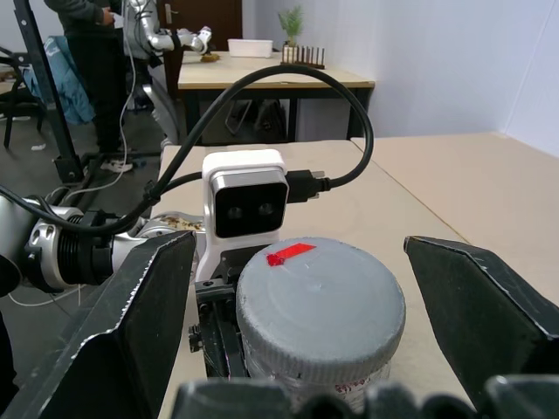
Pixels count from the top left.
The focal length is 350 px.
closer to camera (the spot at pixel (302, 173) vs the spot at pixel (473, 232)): the spot at pixel (302, 173)
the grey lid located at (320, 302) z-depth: 9 cm
